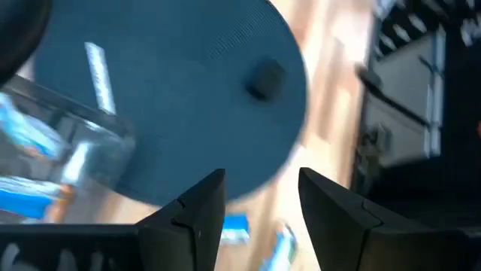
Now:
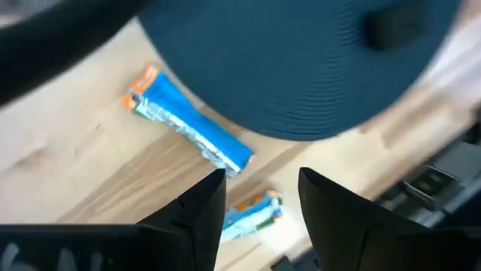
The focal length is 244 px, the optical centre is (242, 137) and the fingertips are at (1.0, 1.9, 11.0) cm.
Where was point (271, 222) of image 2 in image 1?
[294, 250]
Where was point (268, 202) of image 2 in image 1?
[281, 236]
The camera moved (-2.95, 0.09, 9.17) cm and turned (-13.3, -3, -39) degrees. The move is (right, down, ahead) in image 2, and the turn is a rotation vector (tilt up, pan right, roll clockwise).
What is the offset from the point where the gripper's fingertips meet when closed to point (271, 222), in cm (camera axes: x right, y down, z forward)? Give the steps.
In image 1: (294, 250)
Lens distortion: small
Without the rotation = (294, 250) rotated by (13.3, 3, 39) degrees = (243, 202)
Parallax in x = 243 - 271 = -28 px
Pixels from centre = 243 - 242 = 1 px
Depth = (focal length * move right - pixels from centre * move ahead) / parallax = (244 * (-2.95) - 1 * 9.17) / (-28) = (-719.8 - 9.17) / (-28) = -728.97 / (-28) = 26.0 cm
Right of the camera = (x - centre x) * depth / focal length = (271 - 242) * 26.0 / 244 = 3.1 cm
Down from the camera = (y - centre y) * depth / focal length = (222 - 137) * 26.0 / 244 = 9.1 cm
Offset = (right, down, depth) - fingertips = (3.1, 9.1, 26.0) - (1.0, 1.9, 11.0) = (2.1, 7.2, 15.0) cm
Would closing now pinch that exact spot? no
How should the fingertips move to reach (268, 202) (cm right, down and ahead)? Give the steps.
In image 1: (281, 236)
Lens distortion: small
Without the rotation = (281, 236) rotated by (13.3, 3, 39) degrees = (241, 185)
Parallax in x = 241 - 268 = -27 px
Pixels from centre = 241 - 242 = -1 px
Depth = (focal length * move right - pixels from centre * move ahead) / parallax = (244 * (-2.95) - (-1) * 9.17) / (-27) = (-719.8 - (-9.17)) / (-27) = -710.63 / (-27) = 26.3 cm
Right of the camera = (x - centre x) * depth / focal length = (268 - 242) * 26.3 / 244 = 2.8 cm
Down from the camera = (y - centre y) * depth / focal length = (202 - 137) * 26.3 / 244 = 7.0 cm
Offset = (right, down, depth) - fingertips = (2.8, 7.0, 26.3) - (1.0, 1.9, 11.0) = (1.8, 5.1, 15.3) cm
Would closing now pinch that exact spot? no
